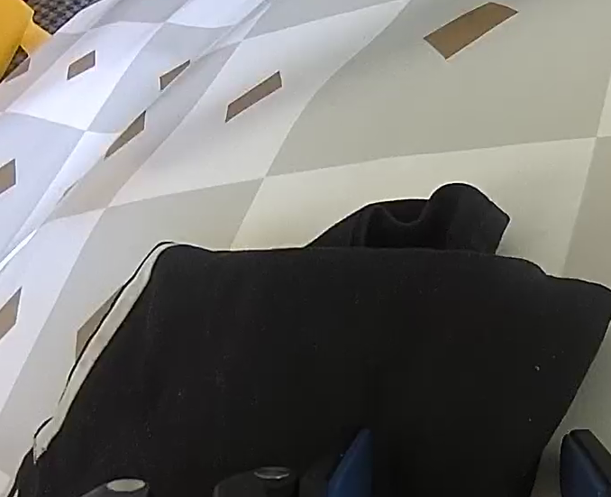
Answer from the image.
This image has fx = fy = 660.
The point at (x=148, y=144) farther than the point at (x=360, y=271) by in inches? Tell me briefly.
Roughly 13.6 inches farther from the camera.

What's the distance from my viewpoint to the point at (x=463, y=286) in inches? Tell me briefly.
6.1 inches.

Give the depth of the point at (x=424, y=53) relative to the camera. I need it in inches. Tell me briefly.
Approximately 13.0 inches.

Looking at this photo, is the point at (x=4, y=337) or the point at (x=202, y=26) farther from where the picture was taken? Tell me briefly.
The point at (x=202, y=26), it's more distant.

